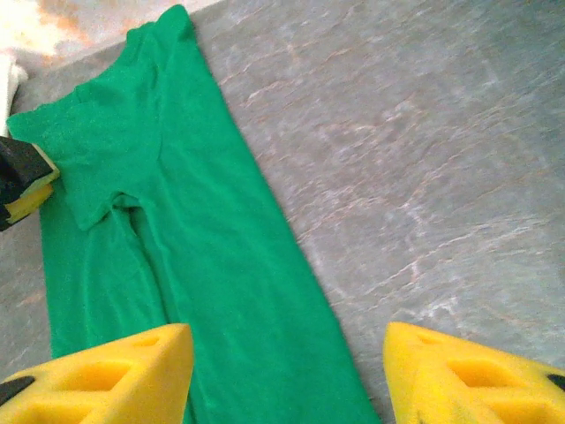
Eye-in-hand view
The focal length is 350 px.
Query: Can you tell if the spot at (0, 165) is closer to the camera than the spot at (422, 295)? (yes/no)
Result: No
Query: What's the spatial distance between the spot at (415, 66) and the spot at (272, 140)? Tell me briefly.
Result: The 3D distance between the spot at (415, 66) and the spot at (272, 140) comes to 13.6 centimetres.
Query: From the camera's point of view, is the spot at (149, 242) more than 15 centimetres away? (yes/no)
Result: Yes
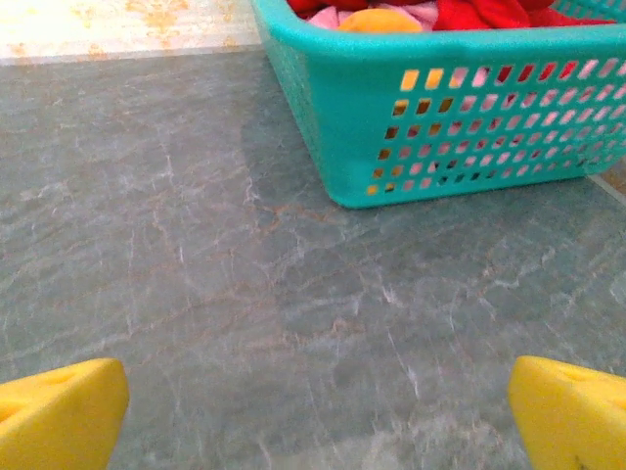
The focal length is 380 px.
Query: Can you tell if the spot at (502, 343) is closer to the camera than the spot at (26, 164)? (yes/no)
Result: Yes
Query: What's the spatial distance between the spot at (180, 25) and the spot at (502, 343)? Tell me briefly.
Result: The 3D distance between the spot at (180, 25) and the spot at (502, 343) comes to 43.0 centimetres.
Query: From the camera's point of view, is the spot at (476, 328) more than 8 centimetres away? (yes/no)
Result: Yes
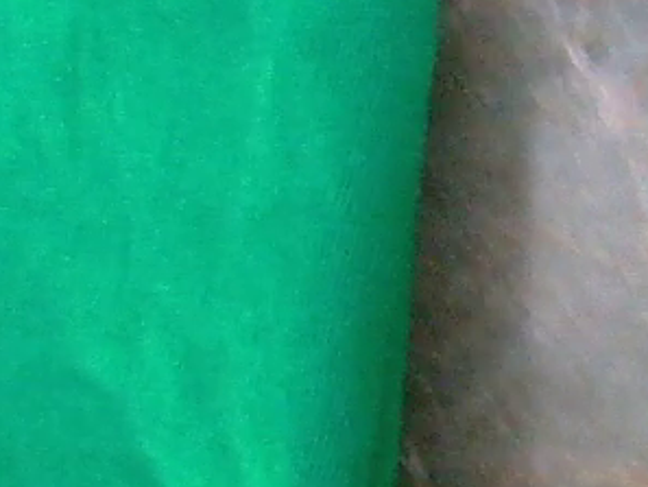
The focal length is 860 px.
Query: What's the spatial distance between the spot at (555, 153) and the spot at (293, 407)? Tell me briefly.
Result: The 3D distance between the spot at (555, 153) and the spot at (293, 407) comes to 4.3 centimetres.
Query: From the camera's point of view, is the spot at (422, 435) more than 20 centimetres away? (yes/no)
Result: No
